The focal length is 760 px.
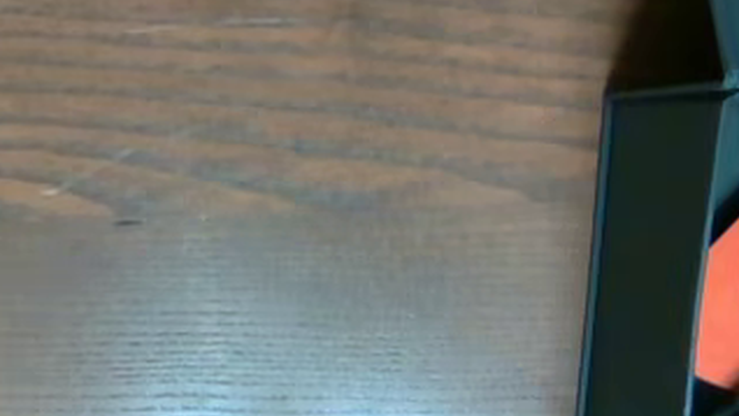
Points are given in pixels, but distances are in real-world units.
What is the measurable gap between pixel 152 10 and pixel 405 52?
9.6 cm

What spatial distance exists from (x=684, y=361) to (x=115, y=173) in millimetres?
206

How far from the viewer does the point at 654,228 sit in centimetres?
25.7

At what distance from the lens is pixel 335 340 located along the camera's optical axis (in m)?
0.299

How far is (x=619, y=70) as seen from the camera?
0.299 metres

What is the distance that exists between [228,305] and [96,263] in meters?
0.054

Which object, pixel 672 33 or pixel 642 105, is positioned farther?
pixel 672 33

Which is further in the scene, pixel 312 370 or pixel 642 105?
pixel 312 370

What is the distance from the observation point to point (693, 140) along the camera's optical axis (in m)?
0.235

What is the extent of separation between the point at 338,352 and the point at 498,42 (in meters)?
0.134

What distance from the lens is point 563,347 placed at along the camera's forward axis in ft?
1.016

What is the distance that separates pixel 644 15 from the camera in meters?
0.298

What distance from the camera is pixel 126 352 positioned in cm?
29.0

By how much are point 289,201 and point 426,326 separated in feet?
0.243

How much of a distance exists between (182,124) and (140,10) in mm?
45

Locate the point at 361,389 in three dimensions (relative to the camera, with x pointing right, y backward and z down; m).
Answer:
(-0.004, -0.302, 0.073)

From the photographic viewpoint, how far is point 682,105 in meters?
0.243

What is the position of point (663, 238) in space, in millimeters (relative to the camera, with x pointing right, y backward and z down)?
(93, -251, 10)

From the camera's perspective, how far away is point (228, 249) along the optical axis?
29.0 cm

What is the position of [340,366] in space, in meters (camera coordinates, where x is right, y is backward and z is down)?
(-0.012, -0.300, 0.063)

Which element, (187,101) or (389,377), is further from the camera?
(389,377)
